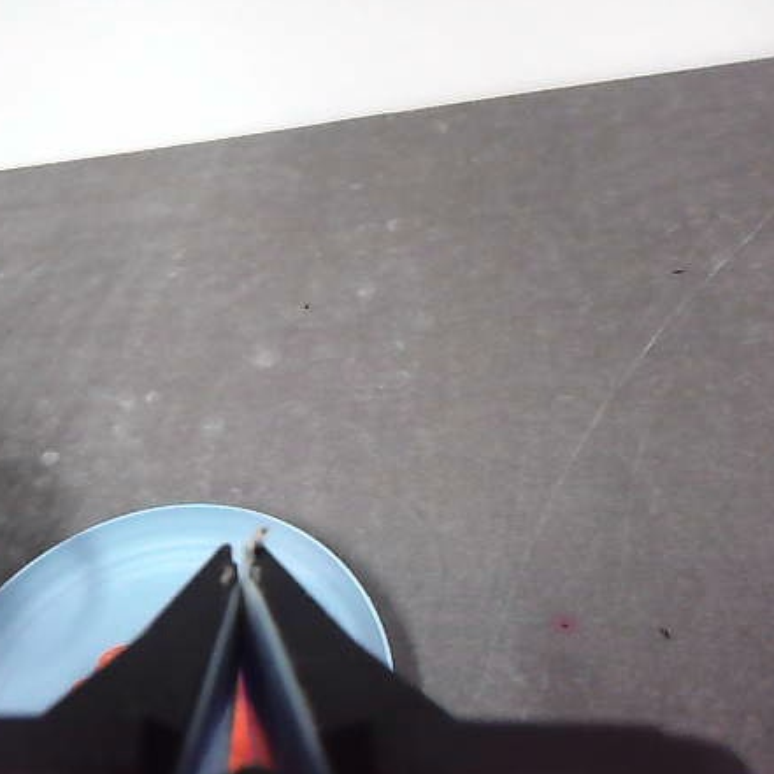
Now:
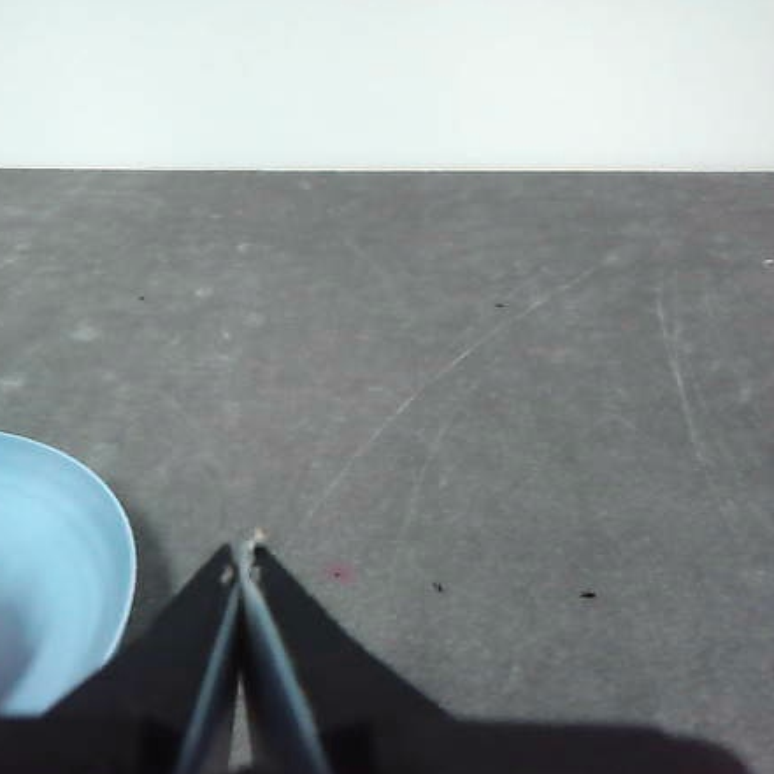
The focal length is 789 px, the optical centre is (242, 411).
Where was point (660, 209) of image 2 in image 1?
out of view
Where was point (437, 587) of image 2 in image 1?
[664, 632]
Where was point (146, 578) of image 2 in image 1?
[393, 638]
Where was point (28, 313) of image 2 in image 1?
[206, 339]
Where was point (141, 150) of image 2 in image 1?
[264, 111]
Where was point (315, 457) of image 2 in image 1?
[518, 489]
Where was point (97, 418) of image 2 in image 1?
[301, 460]
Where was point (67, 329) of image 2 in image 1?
[247, 354]
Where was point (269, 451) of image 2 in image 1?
[472, 486]
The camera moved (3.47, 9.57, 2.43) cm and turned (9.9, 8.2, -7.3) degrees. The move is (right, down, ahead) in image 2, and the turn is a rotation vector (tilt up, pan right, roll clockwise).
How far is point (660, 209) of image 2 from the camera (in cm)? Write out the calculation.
Match in image 1: out of view, so can't triangulate
Depth: about 62.0 cm
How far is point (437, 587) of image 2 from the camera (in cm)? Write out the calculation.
Match in image 1: (664, 632)
Lens distortion: small
Corrected for the turn = (664, 632) rotated by (-9.9, -8.2, 7.3) degrees = (512, 815)
Shift in y = 815 - 587 = 228 px
Pixels from centre = 815 - 411 = 404 px
Depth = (focal length * move down - pixels from centre * move ahead) / shift = (789 * 9.57 - 404 * 2.43) / 228 = (7550.73 - 981.72) / 228 = 6569.01 / 228 = 28.8 cm
